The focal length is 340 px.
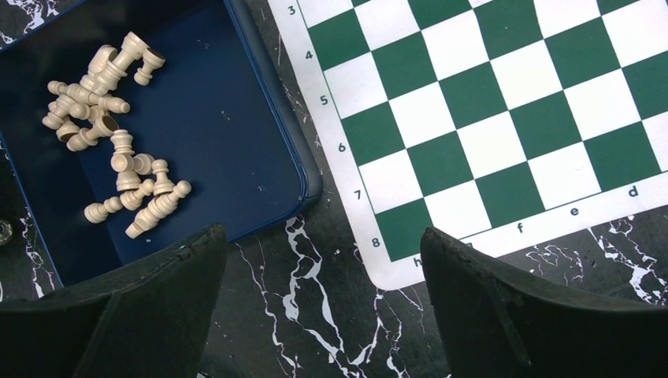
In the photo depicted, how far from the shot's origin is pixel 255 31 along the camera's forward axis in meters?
0.24

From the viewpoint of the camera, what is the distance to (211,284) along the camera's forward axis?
0.13 metres

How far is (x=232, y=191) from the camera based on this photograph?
26.6 centimetres

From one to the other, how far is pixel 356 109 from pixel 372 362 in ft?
0.62

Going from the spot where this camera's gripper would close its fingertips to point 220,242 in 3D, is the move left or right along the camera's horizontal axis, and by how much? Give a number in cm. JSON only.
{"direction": "left", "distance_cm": 4.2}

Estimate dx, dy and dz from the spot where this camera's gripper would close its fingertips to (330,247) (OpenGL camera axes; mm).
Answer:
(4, -24, -107)

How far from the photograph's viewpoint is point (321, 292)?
0.850 ft

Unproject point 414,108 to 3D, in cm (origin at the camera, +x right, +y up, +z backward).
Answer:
(6.2, 6.0, -24.3)

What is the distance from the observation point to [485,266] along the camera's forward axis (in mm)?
96

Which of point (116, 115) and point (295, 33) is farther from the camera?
point (116, 115)

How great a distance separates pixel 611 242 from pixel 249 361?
277 millimetres

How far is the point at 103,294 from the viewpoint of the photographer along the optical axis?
7.3 centimetres

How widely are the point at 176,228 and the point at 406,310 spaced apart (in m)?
0.19

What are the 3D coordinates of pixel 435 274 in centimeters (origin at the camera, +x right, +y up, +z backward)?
(4.0, -3.1, -12.8)

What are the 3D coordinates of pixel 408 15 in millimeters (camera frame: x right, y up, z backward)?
(57, 126, -241)

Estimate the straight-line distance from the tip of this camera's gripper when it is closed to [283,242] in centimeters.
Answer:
11.9

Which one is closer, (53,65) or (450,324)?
(450,324)

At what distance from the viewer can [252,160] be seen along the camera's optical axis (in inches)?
10.35

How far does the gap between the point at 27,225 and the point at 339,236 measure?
0.28 metres

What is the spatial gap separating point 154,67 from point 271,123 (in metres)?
0.10

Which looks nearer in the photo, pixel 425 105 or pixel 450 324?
pixel 450 324

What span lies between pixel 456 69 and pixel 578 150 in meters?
0.10

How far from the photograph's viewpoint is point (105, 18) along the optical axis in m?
0.24

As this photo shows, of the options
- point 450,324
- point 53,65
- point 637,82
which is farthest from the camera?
point 53,65

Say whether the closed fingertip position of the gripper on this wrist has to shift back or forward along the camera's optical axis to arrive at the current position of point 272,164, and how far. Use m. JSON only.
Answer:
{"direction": "forward", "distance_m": 0.111}

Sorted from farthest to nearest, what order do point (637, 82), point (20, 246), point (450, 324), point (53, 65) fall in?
point (20, 246), point (53, 65), point (637, 82), point (450, 324)

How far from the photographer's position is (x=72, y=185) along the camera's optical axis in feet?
0.88
